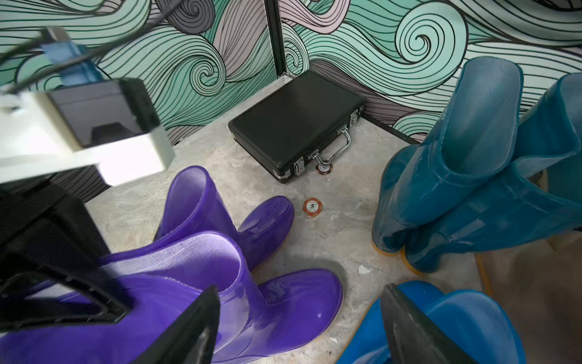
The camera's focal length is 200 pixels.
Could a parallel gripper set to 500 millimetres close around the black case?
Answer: yes
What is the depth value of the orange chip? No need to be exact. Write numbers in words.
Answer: four hundred thirty-four millimetres
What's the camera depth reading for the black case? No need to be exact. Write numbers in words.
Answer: four hundred eighty-two millimetres
